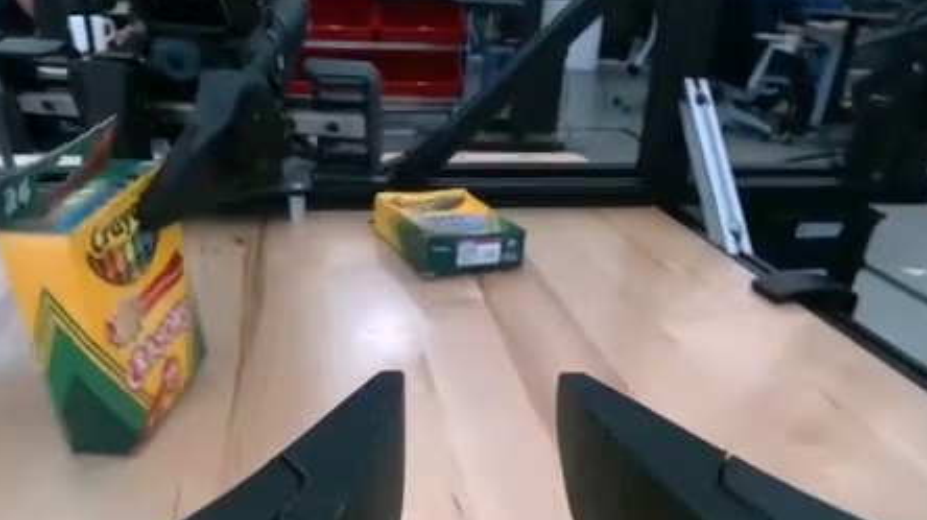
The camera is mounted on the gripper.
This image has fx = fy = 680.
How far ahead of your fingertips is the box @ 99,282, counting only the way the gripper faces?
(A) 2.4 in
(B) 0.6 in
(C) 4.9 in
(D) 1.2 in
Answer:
(C)
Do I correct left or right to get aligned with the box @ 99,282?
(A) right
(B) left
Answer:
(B)
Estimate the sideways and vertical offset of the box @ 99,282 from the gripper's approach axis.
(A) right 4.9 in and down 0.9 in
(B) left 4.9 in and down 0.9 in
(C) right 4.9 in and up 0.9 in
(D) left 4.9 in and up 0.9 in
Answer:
(B)
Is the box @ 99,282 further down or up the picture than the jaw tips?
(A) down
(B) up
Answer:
(B)
